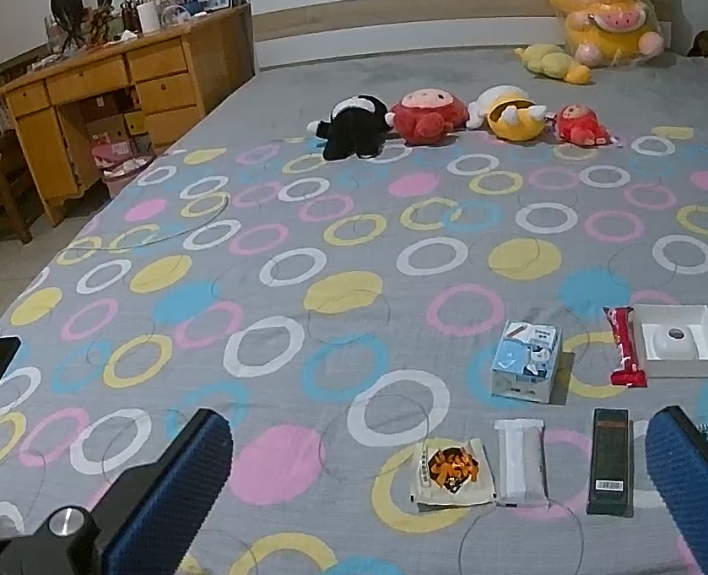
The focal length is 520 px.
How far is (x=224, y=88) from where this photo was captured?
199.7cm

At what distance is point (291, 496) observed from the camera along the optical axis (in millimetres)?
471

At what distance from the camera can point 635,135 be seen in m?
1.04

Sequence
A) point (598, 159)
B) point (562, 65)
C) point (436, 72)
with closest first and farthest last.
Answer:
point (598, 159) → point (562, 65) → point (436, 72)

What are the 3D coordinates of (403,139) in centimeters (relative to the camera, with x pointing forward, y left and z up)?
(115.4, -10.9, 33.9)

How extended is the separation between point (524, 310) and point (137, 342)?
0.54 meters

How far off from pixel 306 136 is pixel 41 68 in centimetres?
153.7

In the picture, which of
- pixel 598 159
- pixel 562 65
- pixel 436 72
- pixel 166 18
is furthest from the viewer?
pixel 166 18

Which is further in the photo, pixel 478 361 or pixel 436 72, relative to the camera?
pixel 436 72

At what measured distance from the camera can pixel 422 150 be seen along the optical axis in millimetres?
1127

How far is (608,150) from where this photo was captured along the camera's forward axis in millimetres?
997

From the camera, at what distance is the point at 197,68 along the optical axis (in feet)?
5.85

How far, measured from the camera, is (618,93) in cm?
131.7

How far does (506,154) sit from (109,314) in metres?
0.84

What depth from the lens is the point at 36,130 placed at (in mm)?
2014

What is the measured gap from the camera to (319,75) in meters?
1.88

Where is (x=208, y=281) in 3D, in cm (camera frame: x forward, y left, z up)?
(81.4, 23.5, 0.8)

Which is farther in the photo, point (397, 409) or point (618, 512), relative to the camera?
point (397, 409)

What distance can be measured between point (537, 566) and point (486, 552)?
46mm

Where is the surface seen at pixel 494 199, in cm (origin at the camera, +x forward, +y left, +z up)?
(88.5, -24.8, 15.6)

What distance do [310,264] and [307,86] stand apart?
1.17 metres

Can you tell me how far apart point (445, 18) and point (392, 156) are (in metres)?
1.10
